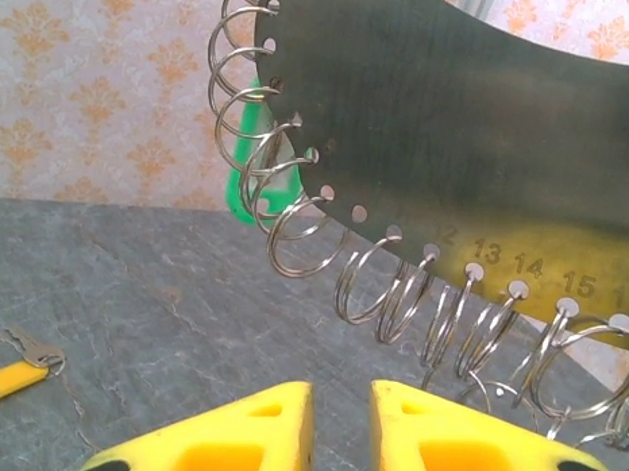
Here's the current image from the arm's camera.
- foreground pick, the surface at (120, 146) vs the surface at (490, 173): the surface at (490, 173)
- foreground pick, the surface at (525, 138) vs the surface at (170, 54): the surface at (525, 138)
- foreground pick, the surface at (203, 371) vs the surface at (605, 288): the surface at (605, 288)
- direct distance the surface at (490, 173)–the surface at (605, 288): 31 mm
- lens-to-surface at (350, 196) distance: 122 mm
